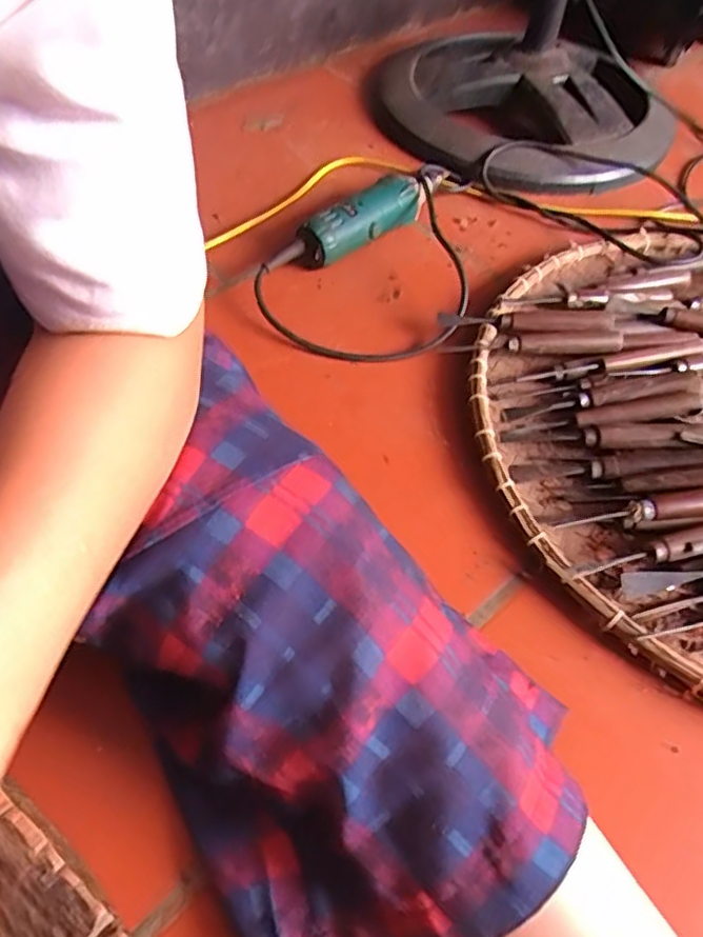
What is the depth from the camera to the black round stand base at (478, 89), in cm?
87.2
